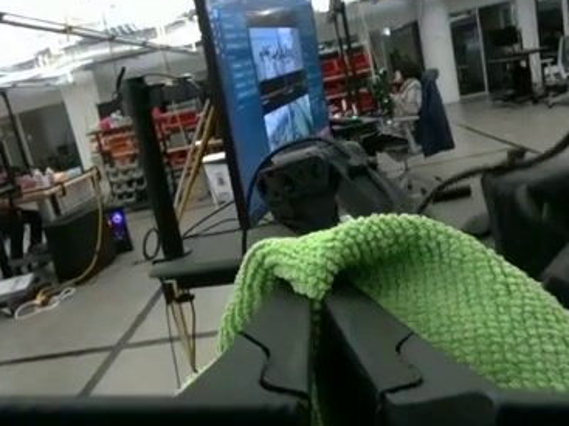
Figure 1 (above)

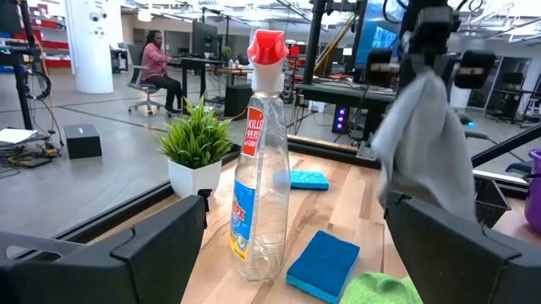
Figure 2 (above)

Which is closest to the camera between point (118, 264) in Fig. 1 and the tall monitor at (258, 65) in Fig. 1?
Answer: The tall monitor at (258, 65) in Fig. 1.
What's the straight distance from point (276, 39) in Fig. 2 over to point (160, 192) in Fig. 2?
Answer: 34 cm.
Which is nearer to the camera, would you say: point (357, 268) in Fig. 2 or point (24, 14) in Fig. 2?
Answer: Point (357, 268) in Fig. 2.
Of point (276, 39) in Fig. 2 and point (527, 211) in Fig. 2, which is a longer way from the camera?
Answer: Point (527, 211) in Fig. 2.
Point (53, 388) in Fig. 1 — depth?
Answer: 262 cm.
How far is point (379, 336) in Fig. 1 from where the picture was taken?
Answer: 7 cm.
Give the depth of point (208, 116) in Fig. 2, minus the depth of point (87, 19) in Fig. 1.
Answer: -430 cm.
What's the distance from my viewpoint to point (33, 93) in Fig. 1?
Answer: 506 cm.
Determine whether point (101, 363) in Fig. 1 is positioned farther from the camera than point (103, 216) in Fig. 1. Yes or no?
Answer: No.
